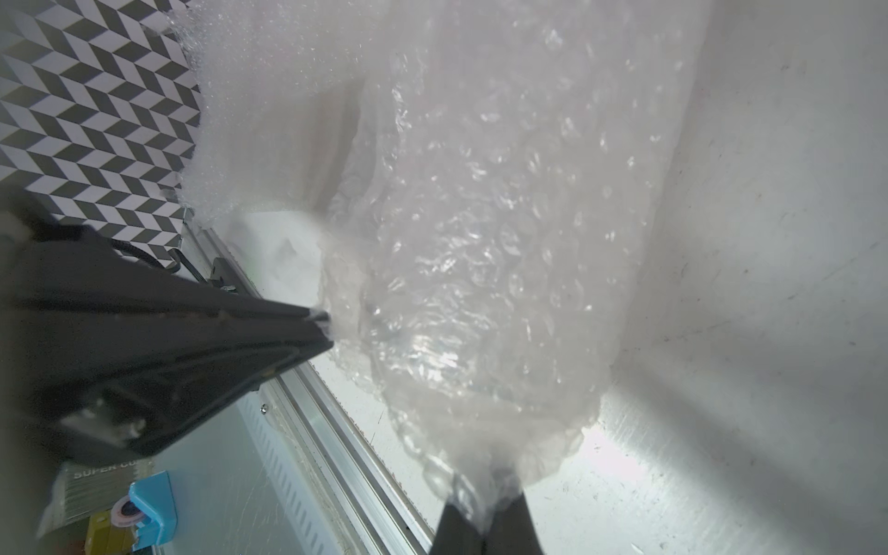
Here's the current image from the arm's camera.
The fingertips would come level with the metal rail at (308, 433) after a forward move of 12.7 cm.
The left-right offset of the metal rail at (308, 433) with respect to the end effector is 13.4 cm to the left.
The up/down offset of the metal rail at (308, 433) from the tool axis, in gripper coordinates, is 14.3 cm down.
